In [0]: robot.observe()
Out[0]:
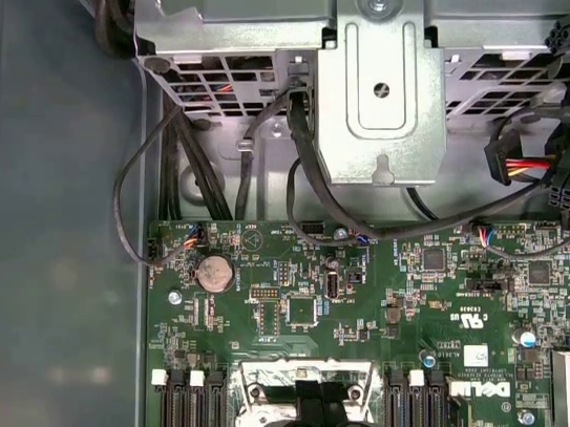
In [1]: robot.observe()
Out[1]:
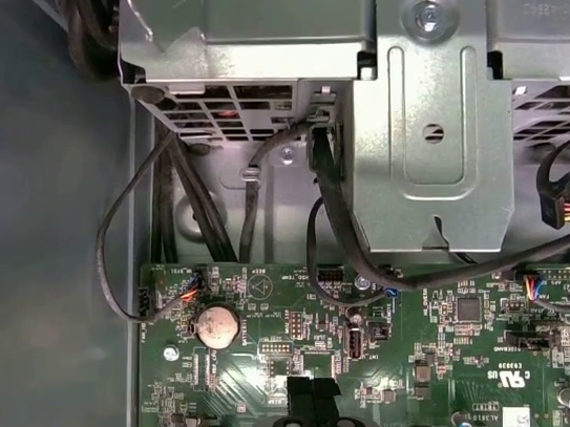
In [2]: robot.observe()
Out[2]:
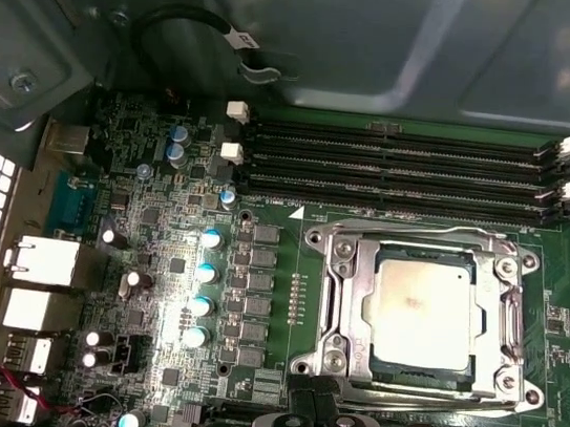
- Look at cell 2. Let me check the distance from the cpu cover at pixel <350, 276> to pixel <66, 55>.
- Best guess: 13.4 cm.
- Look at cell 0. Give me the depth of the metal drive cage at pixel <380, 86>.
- The camera is 16.0 cm from the metal drive cage at pixel <380, 86>.
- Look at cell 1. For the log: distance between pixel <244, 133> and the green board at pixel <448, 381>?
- They're about 15.6 cm apart.
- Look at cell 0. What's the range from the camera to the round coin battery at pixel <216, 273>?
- Estimated at 23.1 cm.
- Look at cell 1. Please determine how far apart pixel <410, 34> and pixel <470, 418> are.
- Roughly 17.8 cm in a straight line.
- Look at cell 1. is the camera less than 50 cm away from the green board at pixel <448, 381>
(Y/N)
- Y
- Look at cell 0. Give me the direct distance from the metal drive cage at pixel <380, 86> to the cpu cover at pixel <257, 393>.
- About 17.1 cm.
